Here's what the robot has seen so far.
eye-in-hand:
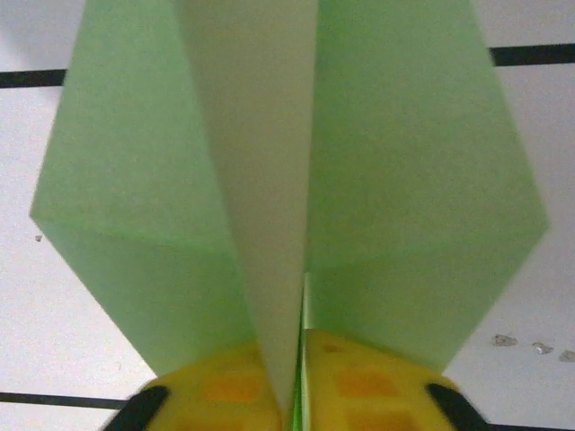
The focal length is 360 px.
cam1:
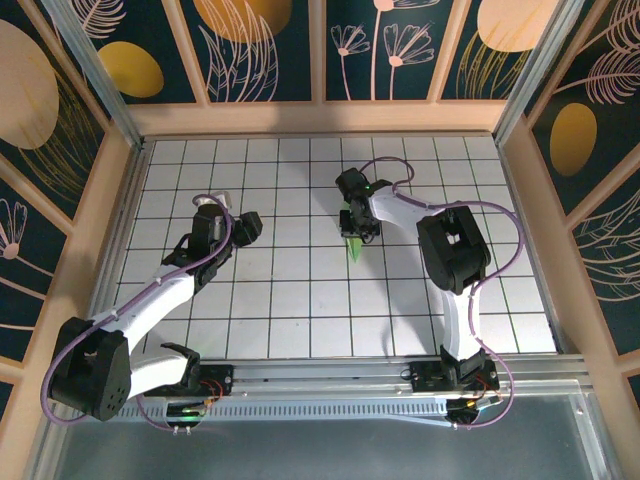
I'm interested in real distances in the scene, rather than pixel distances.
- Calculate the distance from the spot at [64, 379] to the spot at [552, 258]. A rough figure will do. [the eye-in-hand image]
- Straight line: 6 in.
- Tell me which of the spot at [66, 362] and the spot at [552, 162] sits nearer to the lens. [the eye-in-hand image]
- the spot at [552, 162]
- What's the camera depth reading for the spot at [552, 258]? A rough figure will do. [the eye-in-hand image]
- Looks like 3 in.
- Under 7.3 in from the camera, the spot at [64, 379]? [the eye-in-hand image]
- Yes.
